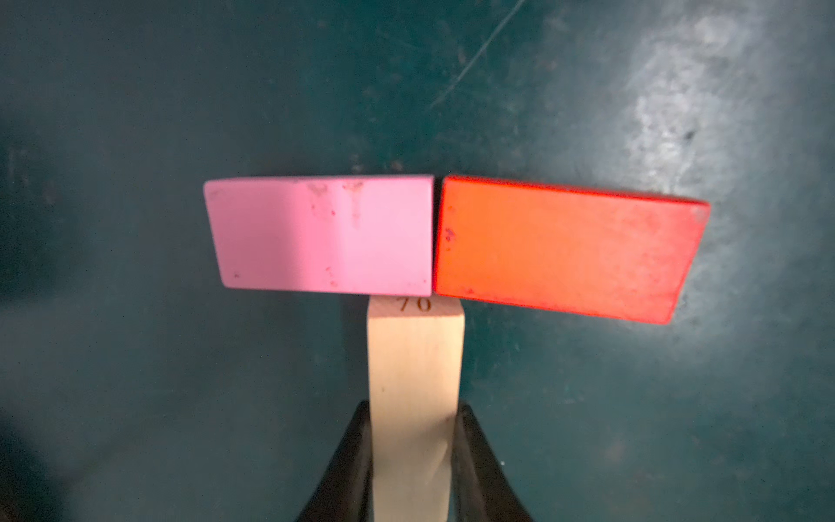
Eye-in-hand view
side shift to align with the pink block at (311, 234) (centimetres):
2.6 to the left
